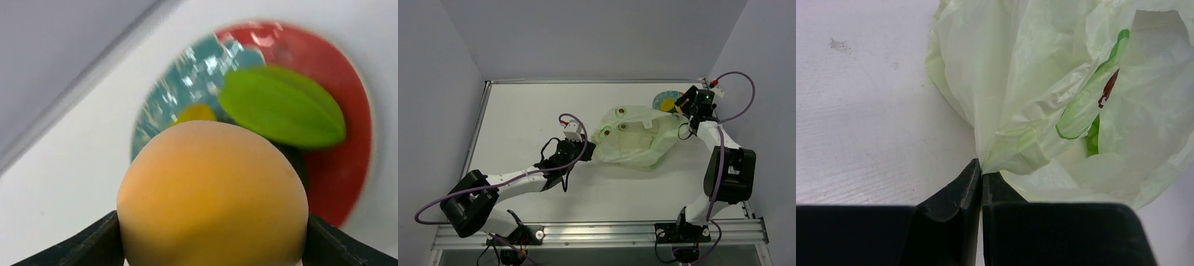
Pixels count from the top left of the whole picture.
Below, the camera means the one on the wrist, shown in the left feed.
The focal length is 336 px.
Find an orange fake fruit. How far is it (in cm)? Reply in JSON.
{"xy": [210, 199], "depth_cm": 11.0}
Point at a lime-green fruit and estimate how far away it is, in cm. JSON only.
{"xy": [282, 107], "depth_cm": 22.5}
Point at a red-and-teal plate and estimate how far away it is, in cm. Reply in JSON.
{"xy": [351, 161], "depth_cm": 23.2}
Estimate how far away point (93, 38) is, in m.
0.39
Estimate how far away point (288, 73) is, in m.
0.24
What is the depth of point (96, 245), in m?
0.11
